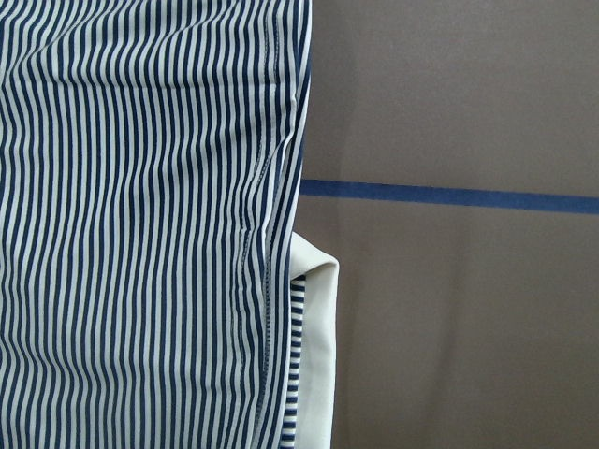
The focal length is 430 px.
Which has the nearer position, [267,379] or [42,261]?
[267,379]

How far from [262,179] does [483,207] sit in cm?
13.1

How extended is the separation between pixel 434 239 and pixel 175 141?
167mm

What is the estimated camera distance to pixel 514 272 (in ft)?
0.83

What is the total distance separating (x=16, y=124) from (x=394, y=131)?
238 millimetres

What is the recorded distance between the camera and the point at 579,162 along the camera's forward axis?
25.1 cm

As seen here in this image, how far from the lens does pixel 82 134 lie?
0.27 m

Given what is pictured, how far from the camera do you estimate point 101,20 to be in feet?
0.88

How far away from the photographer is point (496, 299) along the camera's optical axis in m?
0.25

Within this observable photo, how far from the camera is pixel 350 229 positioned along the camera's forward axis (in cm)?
25.9

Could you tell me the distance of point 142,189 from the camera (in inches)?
10.50

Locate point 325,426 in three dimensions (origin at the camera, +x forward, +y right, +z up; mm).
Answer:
(247, 14, -116)

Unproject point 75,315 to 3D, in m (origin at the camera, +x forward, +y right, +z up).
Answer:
(0.261, -0.136, -0.056)

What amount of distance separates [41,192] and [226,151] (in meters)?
0.12

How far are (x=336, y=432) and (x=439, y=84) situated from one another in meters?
0.22

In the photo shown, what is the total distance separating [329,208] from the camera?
0.854 feet

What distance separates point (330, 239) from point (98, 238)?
0.468 feet

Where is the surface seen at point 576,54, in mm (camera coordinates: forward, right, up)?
(254, 162, 99)

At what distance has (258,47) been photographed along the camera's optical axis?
0.25 metres
